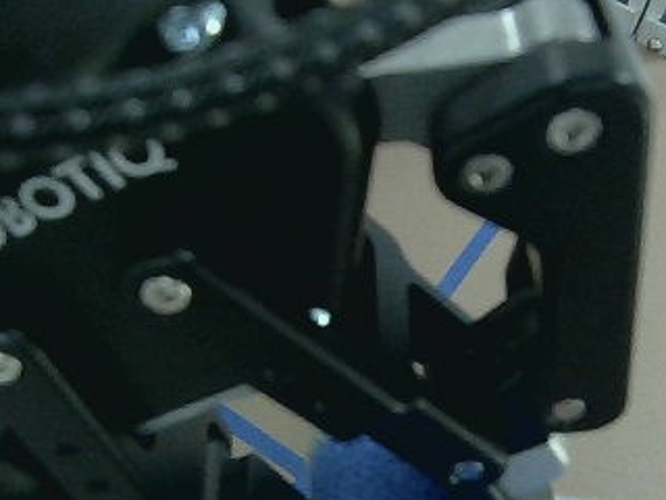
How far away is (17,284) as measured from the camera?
0.122 meters

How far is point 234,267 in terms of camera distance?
0.124 m

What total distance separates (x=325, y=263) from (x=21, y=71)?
0.045 meters

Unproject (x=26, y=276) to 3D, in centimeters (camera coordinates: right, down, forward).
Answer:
(-3.8, 0.3, 12.1)

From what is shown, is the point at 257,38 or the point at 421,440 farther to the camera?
the point at 421,440

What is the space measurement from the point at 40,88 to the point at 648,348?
1.567 ft

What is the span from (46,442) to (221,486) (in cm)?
3.8

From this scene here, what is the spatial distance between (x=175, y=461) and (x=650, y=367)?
41.0 centimetres

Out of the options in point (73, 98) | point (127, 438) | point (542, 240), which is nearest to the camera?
point (73, 98)

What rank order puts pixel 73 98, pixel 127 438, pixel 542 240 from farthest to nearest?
pixel 127 438 → pixel 542 240 → pixel 73 98

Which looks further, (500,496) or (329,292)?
(500,496)

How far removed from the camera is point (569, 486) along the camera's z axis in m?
0.476

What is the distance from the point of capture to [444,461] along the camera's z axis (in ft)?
0.510

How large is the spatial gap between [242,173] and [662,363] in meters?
0.452

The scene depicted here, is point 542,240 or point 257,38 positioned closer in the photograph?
point 257,38

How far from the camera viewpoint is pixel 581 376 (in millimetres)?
141

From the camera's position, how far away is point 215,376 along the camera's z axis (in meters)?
0.136

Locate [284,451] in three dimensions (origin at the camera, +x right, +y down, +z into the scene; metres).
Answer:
(-0.025, 0.101, 0.481)

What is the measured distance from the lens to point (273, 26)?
10.0 cm

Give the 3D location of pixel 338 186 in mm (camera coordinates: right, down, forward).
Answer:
(1, -8, 115)

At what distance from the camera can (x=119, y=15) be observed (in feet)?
0.311

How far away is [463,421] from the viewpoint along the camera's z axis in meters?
0.151

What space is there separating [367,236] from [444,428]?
0.032m
